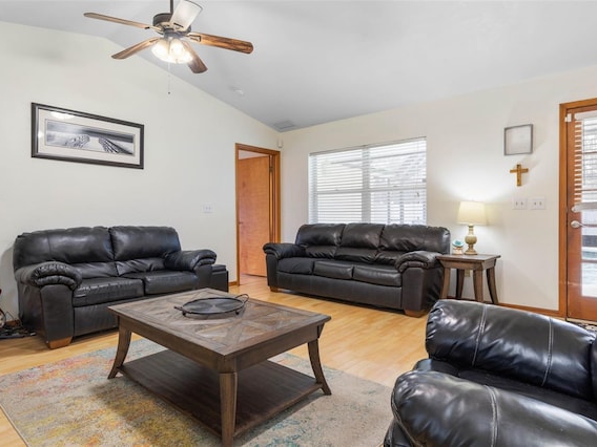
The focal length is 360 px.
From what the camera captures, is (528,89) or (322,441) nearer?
(322,441)

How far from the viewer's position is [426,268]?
3731 mm

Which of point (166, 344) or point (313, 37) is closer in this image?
point (166, 344)

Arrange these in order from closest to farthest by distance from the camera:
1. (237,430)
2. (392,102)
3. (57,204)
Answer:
(237,430) → (57,204) → (392,102)

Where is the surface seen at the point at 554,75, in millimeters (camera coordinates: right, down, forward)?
(2527, -1473, 3694)

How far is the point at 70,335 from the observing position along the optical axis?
2901 mm

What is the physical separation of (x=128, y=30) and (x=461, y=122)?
3.83 m

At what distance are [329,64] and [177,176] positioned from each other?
2.35 m

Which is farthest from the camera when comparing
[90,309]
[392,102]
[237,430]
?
[392,102]

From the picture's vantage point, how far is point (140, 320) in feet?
6.59

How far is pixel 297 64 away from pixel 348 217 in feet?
7.65

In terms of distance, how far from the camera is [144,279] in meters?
3.40

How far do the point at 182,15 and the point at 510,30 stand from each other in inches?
105

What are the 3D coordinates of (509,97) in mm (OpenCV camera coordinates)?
(2245, -1354, 3968)

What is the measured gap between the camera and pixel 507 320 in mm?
1558

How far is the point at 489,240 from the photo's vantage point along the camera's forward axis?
13.6 feet

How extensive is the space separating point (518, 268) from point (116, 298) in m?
4.06

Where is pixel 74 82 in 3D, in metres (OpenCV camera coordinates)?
(-2.38, -1.50, 3.74)

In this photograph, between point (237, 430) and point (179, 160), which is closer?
point (237, 430)

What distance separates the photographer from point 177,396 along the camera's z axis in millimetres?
1933

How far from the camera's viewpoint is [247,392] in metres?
1.97

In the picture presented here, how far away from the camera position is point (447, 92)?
14.0 ft

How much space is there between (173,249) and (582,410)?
3.87 m
